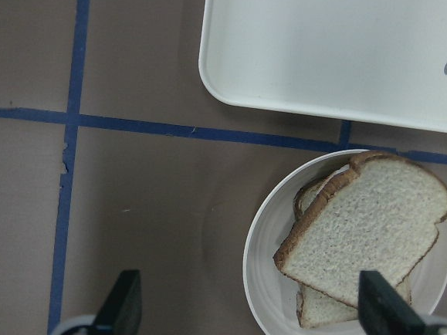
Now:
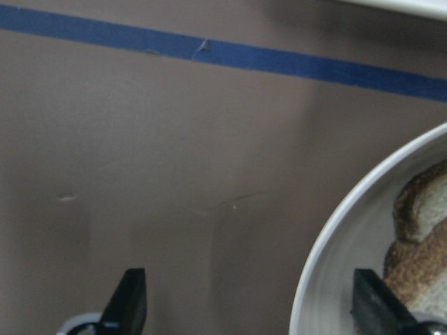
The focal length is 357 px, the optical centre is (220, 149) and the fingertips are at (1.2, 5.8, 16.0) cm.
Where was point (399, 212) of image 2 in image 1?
[295, 206]
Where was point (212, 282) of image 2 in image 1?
[203, 251]
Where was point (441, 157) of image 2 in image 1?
[312, 178]
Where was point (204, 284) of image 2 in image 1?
[198, 252]
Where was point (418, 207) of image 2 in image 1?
[300, 202]
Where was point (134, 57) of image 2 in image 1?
[160, 137]
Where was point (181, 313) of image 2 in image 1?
[186, 270]
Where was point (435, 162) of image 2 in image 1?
[309, 180]
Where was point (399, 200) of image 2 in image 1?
[294, 200]
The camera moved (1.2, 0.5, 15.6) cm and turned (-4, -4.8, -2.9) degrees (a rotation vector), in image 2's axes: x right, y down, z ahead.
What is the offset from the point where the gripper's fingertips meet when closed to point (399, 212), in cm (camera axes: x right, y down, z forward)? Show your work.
Same point in image 1: (295, 206)
Lens distortion: small
Corrected for the turn = (295, 206) rotated by (4, 4.8, 2.9) degrees = (324, 186)
Parallax in x = 324 - 399 = -75 px
Pixels from centre = 324 - 220 = 104 px
Depth = (focal length * move right - pixels from centre * move ahead) / parallax = (357 * 1.2 - 104 * 15.6) / (-75) = (428.4 - 1622.4) / (-75) = -1194 / (-75) = 15.9 cm
Right of the camera = (x - centre x) * depth / focal length = (399 - 220) * 15.9 / 357 = 8.0 cm
Down from the camera = (y - centre y) * depth / focal length = (212 - 149) * 15.9 / 357 = 2.8 cm
Offset = (right, down, depth) - fingertips = (8.0, 2.8, 15.9) - (1.2, 5.8, 16.0) = (6.8, -3.0, -0.1) cm
Between the fingers? no
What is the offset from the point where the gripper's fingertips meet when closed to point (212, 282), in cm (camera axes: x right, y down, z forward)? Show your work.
Same point in image 1: (203, 251)
Lens distortion: small
Corrected for the turn = (203, 251) rotated by (4, 4.8, 2.9) degrees = (229, 224)
Parallax in y = 224 - 282 = -58 px
Pixels from centre = 224 - 149 = 75 px
Depth = (focal length * move down - pixels from centre * move ahead) / parallax = (357 * 0.5 - 75 * 15.6) / (-58) = (178.5 - 1170) / (-58) = -991.5 / (-58) = 17.1 cm
Right of the camera = (x - centre x) * depth / focal length = (212 - 220) * 17.1 / 357 = -0.4 cm
Down from the camera = (y - centre y) * depth / focal length = (282 - 149) * 17.1 / 357 = 6.4 cm
Offset = (right, down, depth) - fingertips = (-0.4, 6.4, 17.1) - (1.2, 5.8, 16.0) = (-1.6, 0.6, 1.1) cm
Between the fingers? maybe
